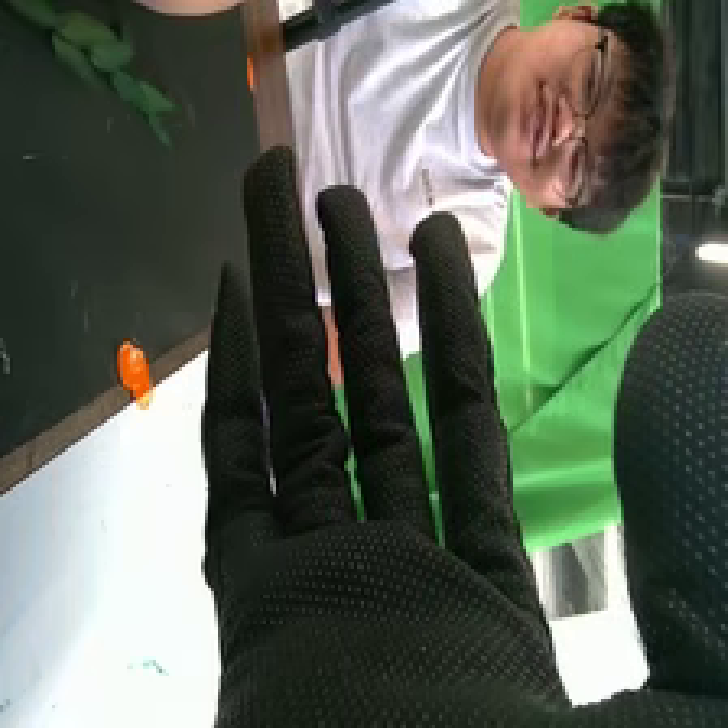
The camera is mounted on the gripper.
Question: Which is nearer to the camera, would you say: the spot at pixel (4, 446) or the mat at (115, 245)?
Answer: the spot at pixel (4, 446)

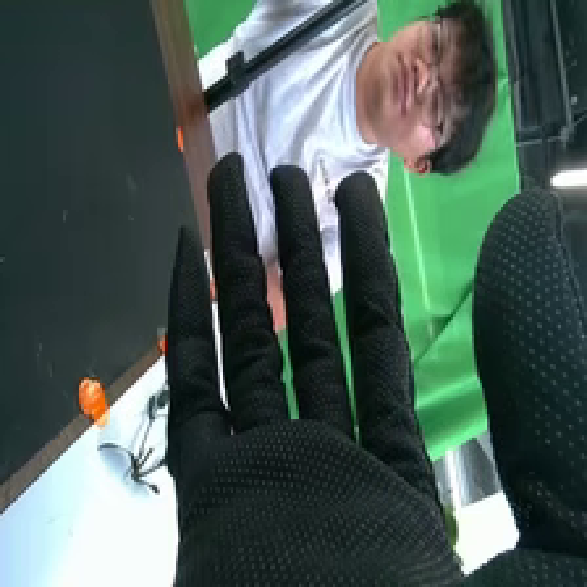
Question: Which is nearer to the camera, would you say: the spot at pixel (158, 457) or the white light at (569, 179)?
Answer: the spot at pixel (158, 457)

